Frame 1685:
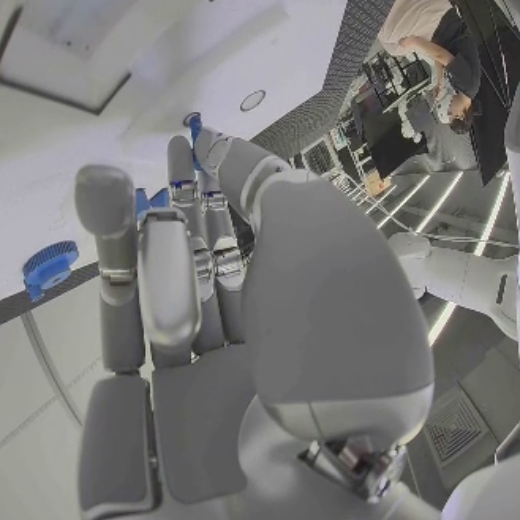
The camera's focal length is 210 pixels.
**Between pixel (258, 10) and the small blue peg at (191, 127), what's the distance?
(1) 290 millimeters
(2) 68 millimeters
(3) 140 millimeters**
(2) 68 millimeters

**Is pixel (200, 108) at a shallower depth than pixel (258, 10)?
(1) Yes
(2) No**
(2) No

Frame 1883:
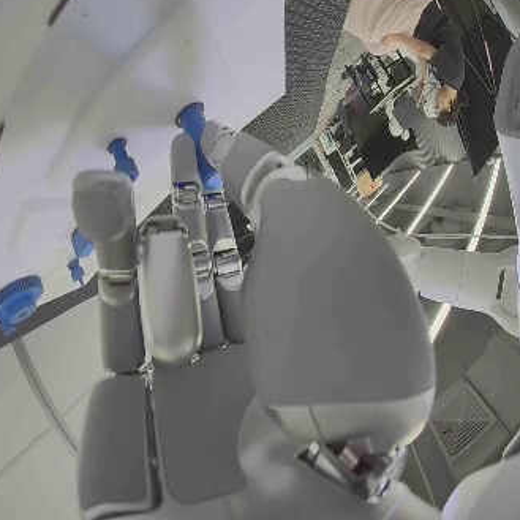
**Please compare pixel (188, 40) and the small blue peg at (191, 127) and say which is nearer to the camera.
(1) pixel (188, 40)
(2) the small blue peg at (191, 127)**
(1) pixel (188, 40)

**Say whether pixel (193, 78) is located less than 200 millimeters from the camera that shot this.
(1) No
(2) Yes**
(2) Yes

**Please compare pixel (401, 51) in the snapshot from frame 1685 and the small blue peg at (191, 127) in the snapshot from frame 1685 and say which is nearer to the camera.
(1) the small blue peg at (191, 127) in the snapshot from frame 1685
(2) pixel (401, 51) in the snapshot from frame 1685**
(1) the small blue peg at (191, 127) in the snapshot from frame 1685

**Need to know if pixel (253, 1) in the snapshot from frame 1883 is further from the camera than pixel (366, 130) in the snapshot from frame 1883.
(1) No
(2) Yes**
(1) No

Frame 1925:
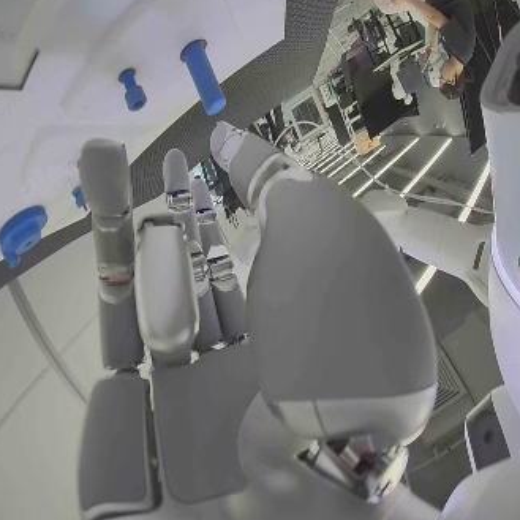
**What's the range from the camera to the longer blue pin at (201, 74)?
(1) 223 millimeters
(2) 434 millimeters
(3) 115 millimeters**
(3) 115 millimeters

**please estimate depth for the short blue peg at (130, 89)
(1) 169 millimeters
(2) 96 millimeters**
(2) 96 millimeters

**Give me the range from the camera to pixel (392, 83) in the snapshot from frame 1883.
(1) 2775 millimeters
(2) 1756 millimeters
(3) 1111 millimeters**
(2) 1756 millimeters

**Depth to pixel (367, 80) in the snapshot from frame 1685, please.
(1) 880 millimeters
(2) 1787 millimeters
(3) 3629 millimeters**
(2) 1787 millimeters

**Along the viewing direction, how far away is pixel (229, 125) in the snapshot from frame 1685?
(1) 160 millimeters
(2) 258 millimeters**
(1) 160 millimeters

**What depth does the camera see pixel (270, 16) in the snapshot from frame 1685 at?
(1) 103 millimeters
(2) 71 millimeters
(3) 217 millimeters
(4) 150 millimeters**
(2) 71 millimeters

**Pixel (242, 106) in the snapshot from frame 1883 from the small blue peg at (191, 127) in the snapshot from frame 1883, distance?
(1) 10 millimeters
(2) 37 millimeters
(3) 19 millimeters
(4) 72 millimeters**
(4) 72 millimeters

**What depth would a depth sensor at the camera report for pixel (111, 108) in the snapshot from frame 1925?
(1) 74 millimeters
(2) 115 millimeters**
(2) 115 millimeters

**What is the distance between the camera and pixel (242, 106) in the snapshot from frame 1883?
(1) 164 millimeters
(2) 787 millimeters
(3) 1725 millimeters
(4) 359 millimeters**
(1) 164 millimeters

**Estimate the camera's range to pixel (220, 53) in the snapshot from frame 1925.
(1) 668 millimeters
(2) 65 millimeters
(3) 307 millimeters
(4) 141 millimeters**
(4) 141 millimeters

